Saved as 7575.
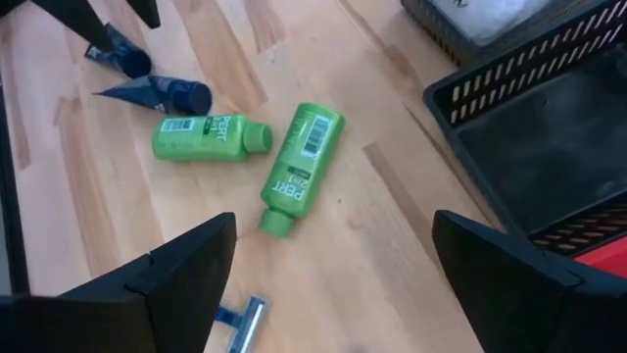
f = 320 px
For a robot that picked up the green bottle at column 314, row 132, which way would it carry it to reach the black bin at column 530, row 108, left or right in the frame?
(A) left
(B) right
B
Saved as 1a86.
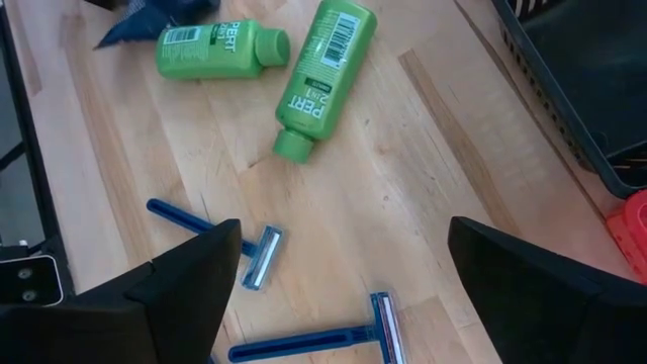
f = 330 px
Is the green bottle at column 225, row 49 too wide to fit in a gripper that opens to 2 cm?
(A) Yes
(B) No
A
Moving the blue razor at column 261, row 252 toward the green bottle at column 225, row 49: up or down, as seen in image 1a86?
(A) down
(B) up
B
